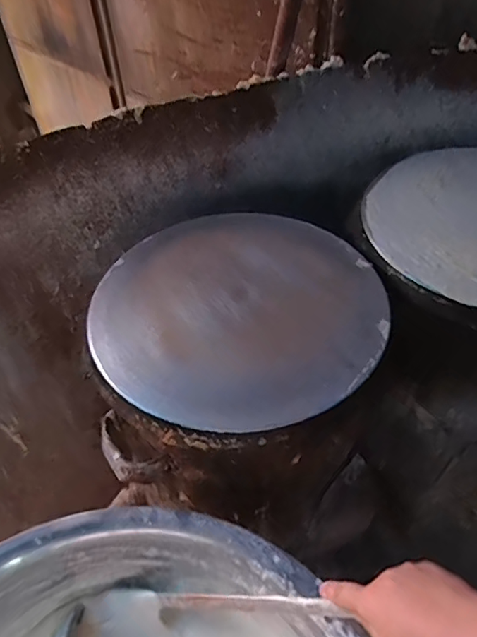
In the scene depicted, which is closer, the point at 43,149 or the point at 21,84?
the point at 43,149

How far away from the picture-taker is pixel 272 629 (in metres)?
0.580

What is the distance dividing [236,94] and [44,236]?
1.280 feet

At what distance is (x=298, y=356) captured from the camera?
58.7 centimetres

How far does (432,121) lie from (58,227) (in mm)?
712

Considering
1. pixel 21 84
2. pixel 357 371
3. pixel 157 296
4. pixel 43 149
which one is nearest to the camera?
pixel 357 371

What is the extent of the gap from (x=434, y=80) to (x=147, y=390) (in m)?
0.762

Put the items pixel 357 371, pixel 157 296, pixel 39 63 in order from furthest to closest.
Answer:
pixel 39 63, pixel 157 296, pixel 357 371

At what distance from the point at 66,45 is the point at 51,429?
1277 mm

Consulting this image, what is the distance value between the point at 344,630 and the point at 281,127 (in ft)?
2.477

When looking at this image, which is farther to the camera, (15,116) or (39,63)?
(15,116)

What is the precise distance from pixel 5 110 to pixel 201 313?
1974mm

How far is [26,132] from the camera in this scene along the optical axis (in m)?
2.213

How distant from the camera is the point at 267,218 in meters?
0.778

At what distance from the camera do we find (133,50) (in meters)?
1.395

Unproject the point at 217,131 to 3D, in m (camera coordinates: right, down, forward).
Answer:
(-0.035, -0.316, 0.848)

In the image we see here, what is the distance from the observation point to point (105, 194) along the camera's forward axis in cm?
84.5

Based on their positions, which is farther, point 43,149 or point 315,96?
point 315,96

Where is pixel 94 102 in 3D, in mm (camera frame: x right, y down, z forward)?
(-487, -729, 1692)

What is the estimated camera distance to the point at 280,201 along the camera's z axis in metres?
0.987

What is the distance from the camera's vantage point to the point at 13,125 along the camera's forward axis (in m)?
2.172

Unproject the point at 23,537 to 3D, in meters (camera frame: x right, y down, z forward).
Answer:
(-0.232, 0.236, 0.541)

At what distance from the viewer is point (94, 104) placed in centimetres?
170.0
